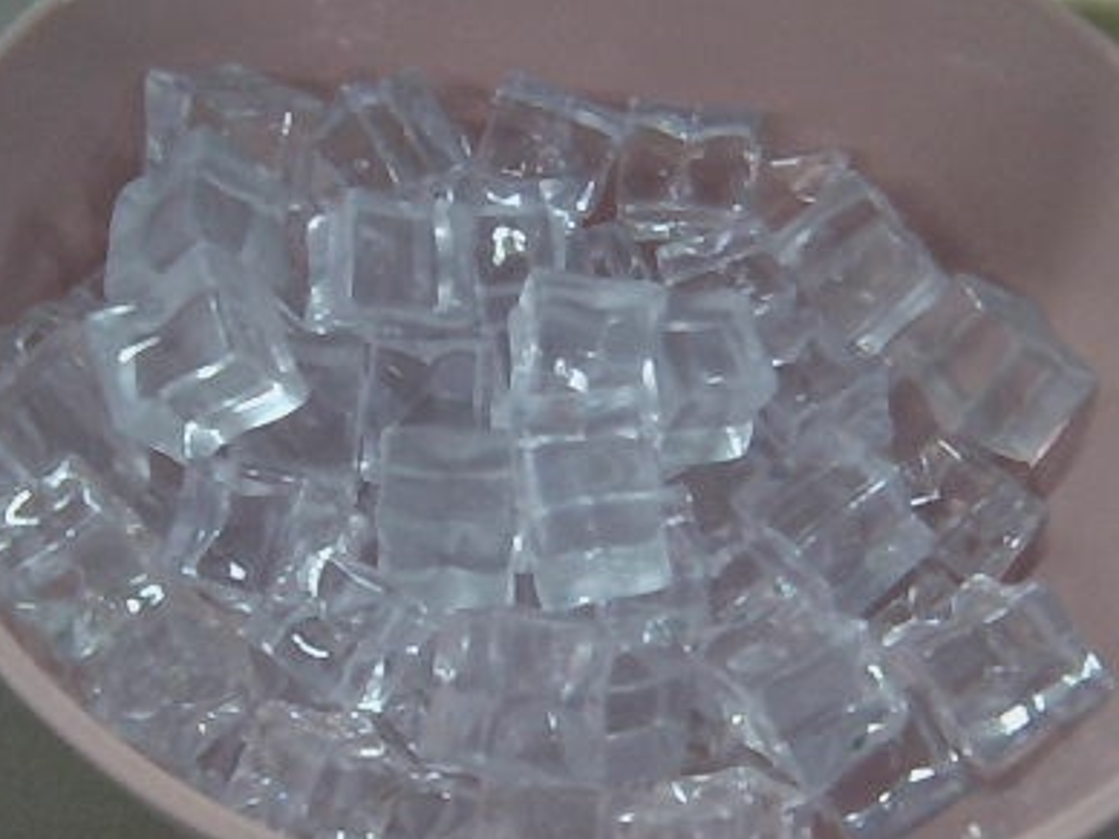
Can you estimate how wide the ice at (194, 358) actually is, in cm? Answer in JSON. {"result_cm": 3.0}
